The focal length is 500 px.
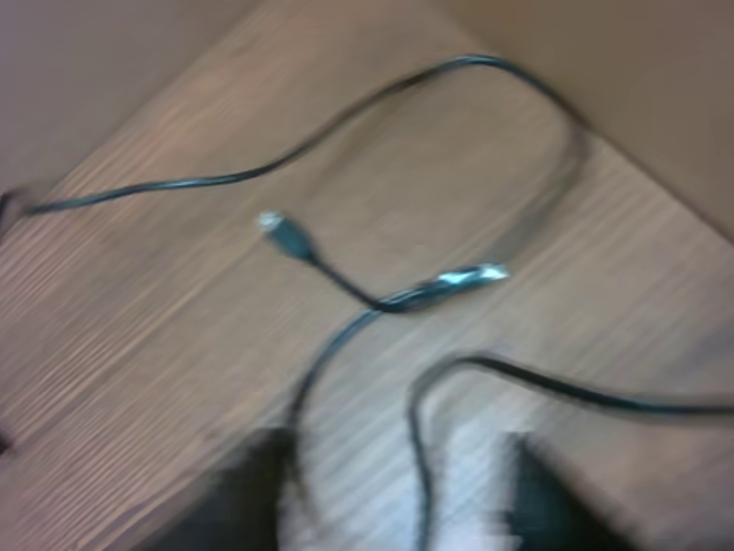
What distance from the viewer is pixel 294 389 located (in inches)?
10.89

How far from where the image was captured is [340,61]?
0.332 meters

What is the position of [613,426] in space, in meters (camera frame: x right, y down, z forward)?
(0.109, 0.067, 0.212)

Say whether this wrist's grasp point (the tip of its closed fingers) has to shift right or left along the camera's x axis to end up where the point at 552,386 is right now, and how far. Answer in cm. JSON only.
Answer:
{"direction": "right", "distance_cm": 8.0}

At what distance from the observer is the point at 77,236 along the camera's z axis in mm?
380

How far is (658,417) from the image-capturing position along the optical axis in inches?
8.09

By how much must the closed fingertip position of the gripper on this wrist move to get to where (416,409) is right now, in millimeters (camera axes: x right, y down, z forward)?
(19, 33, 153)

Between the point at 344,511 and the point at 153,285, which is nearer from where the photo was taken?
the point at 344,511

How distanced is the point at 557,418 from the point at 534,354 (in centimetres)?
3.1

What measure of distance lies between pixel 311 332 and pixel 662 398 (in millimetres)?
178

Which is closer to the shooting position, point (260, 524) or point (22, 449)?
point (260, 524)

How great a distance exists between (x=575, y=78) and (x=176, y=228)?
0.263 meters

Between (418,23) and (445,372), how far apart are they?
0.730 ft

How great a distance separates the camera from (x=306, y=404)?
0.271 meters

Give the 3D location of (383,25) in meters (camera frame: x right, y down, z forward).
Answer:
(0.011, -0.166, 0.327)

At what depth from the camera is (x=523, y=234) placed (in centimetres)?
25.1

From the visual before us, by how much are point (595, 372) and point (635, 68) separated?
0.133 m

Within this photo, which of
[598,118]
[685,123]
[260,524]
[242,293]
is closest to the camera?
[260,524]

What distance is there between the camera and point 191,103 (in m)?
0.375

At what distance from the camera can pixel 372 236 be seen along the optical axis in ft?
0.935

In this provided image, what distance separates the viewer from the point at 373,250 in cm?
28.2

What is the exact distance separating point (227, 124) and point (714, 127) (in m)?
0.295

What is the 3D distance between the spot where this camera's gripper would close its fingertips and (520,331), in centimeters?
15.9

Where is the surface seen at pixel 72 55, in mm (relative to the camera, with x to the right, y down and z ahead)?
(-198, -148, 346)

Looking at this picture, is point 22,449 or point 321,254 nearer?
point 321,254

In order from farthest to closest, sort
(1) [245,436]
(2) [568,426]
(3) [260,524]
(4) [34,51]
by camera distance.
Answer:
1. (4) [34,51]
2. (1) [245,436]
3. (2) [568,426]
4. (3) [260,524]

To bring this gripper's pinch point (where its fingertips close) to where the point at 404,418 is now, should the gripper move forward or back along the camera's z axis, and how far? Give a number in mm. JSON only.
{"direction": "forward", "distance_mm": 154}
